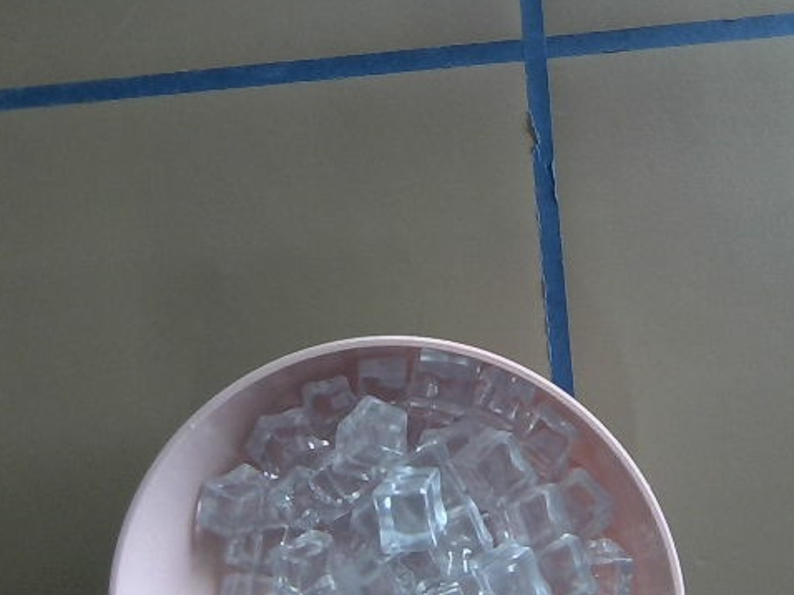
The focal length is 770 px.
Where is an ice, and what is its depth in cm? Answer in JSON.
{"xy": [411, 506], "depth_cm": 28.2}
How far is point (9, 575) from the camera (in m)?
0.372
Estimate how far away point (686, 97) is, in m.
0.355
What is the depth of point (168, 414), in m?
0.367
